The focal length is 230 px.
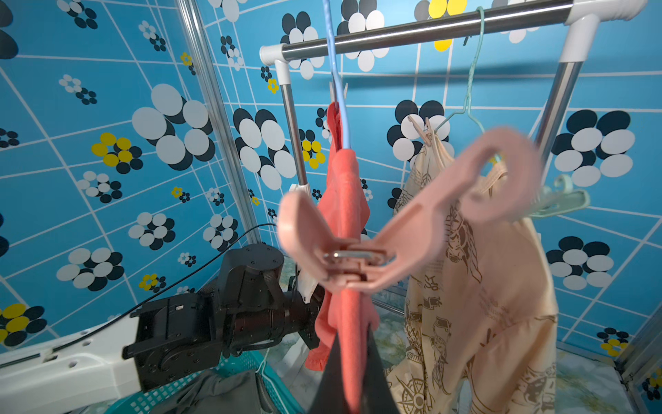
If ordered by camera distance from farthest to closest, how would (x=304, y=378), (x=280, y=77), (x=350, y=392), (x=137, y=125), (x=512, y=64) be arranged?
1. (x=137, y=125)
2. (x=304, y=378)
3. (x=512, y=64)
4. (x=280, y=77)
5. (x=350, y=392)

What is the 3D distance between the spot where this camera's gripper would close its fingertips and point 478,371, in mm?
230

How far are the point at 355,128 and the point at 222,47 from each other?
46.1 cm

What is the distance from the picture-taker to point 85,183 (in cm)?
53.8

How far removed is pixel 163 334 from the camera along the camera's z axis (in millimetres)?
257

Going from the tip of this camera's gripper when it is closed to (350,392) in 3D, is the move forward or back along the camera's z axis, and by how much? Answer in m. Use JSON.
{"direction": "back", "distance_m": 0.035}

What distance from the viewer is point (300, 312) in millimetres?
352

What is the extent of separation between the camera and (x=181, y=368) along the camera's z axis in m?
0.264

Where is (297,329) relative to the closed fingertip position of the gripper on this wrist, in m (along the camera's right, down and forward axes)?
(-0.072, 0.132, 0.261)

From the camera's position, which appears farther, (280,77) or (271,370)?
(271,370)

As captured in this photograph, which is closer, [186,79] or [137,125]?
[137,125]

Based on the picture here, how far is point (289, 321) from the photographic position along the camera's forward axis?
0.344 meters

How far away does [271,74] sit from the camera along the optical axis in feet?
2.127

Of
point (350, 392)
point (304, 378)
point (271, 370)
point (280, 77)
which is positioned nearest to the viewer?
point (350, 392)

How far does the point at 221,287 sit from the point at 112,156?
0.553m

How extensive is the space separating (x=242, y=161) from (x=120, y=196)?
346 mm

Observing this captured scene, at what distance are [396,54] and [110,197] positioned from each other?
768 mm

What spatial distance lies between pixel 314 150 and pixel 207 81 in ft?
1.286

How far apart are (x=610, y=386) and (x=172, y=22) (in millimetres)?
1388

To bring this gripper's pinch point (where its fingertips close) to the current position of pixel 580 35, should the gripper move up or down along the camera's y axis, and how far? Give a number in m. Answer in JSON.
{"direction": "up", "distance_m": 0.208}

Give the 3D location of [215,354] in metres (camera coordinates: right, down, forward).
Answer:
(-0.158, 0.174, 0.283)

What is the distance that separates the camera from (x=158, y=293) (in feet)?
2.376

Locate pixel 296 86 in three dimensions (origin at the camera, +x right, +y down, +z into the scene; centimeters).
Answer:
(-13.2, -30.0, 63.8)

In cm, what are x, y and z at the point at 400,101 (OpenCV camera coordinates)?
(13.2, -22.1, 54.5)

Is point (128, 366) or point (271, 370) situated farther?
point (271, 370)

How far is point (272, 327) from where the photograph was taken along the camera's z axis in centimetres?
32.9

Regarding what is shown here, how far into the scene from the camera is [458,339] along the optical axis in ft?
0.920
